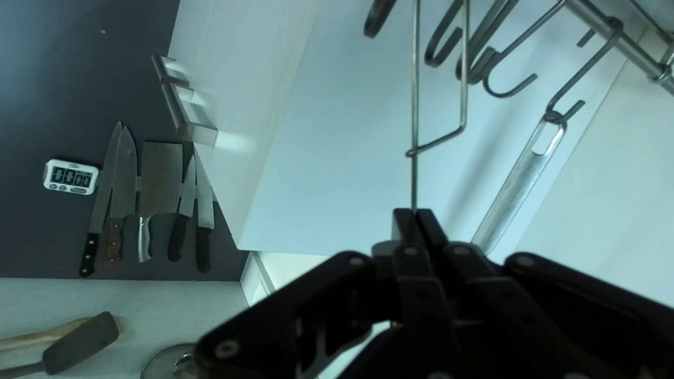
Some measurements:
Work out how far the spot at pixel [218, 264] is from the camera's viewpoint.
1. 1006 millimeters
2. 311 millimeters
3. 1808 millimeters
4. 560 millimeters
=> 1. 1006 millimeters
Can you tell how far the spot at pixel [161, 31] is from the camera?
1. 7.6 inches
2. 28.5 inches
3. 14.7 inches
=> 2. 28.5 inches
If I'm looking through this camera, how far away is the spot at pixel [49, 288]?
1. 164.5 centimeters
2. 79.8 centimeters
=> 2. 79.8 centimeters
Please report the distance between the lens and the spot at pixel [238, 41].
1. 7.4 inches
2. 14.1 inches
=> 2. 14.1 inches
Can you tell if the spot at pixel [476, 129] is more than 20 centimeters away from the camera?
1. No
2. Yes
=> 2. Yes
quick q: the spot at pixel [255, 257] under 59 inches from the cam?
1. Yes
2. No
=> 1. Yes
